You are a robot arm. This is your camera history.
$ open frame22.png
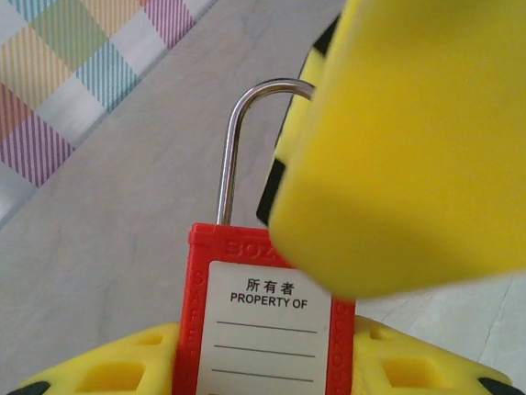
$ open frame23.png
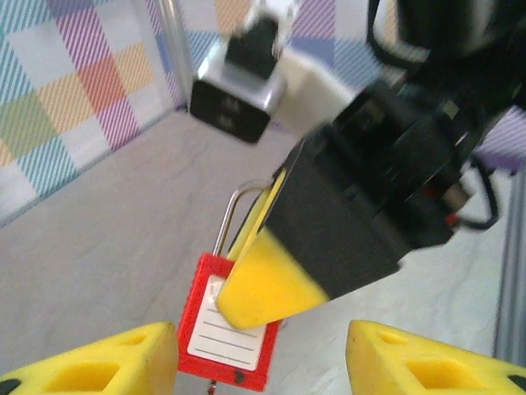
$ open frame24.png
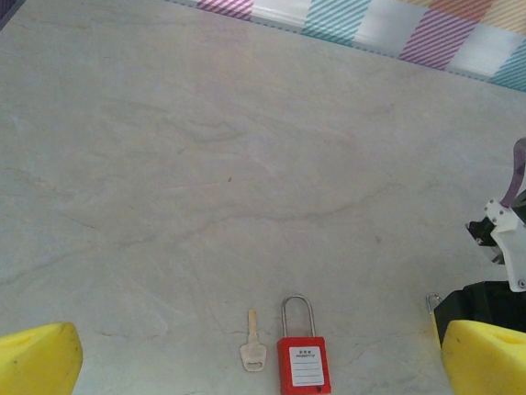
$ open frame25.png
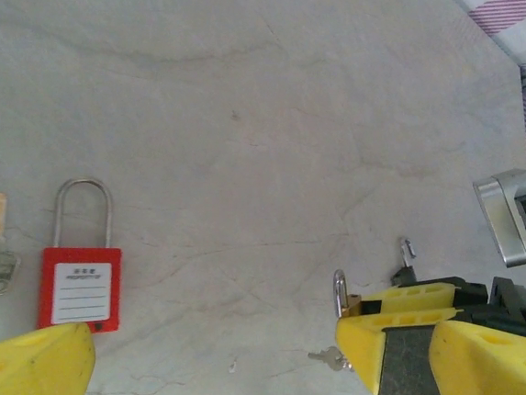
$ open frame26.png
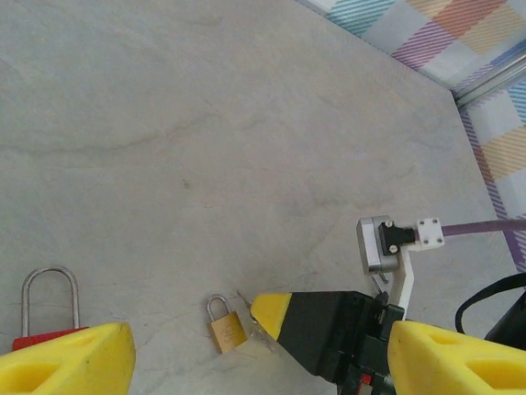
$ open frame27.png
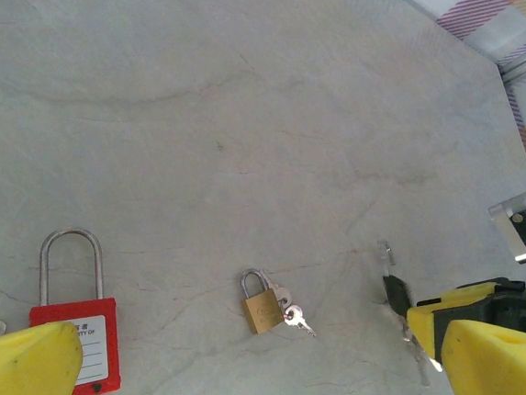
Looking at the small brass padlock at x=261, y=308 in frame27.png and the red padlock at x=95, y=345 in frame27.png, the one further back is the small brass padlock.
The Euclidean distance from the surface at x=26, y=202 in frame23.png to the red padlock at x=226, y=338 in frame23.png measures 25.5 inches.
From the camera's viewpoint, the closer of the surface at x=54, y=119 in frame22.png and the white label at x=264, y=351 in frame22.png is the white label at x=264, y=351 in frame22.png.
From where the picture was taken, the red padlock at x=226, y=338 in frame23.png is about 5.3 inches away.
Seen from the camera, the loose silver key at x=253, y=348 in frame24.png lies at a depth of 12.4 inches.
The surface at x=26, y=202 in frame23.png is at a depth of 25.0 inches.
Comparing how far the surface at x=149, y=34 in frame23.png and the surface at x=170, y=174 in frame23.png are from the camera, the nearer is the surface at x=170, y=174 in frame23.png.
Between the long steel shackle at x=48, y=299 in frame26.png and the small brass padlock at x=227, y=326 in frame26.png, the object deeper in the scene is the small brass padlock.
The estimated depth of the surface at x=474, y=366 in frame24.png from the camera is 3.2 inches.
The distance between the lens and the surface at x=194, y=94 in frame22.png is 22.3 inches.
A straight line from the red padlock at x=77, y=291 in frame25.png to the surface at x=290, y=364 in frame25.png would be 6.8 inches long.
